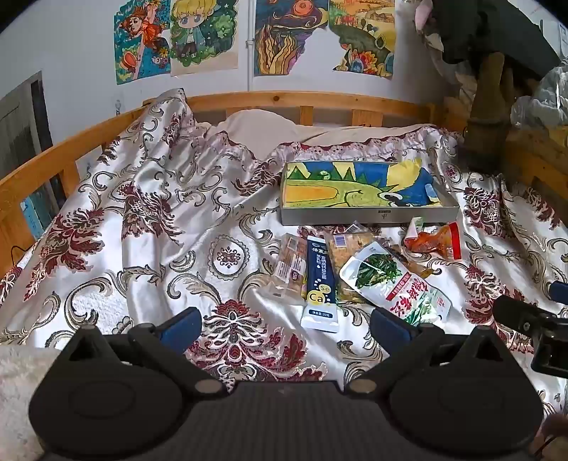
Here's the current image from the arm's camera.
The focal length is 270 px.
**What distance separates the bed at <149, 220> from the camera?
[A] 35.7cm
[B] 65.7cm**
A

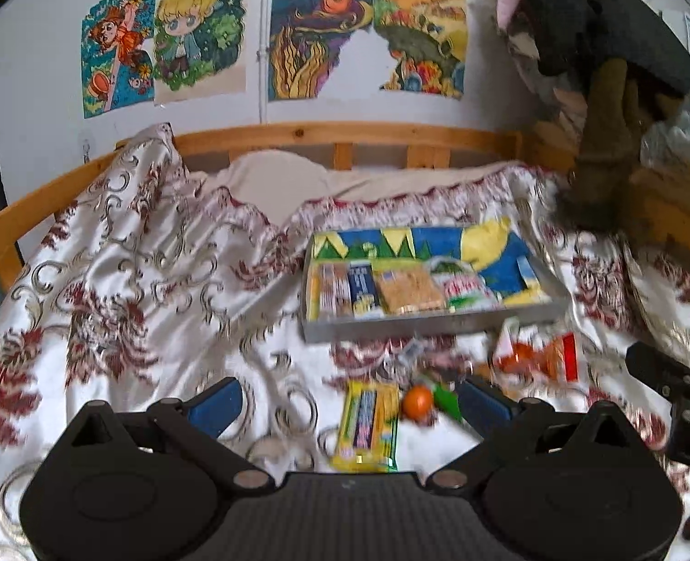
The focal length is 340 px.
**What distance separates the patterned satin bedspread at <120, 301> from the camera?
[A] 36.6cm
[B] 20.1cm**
A

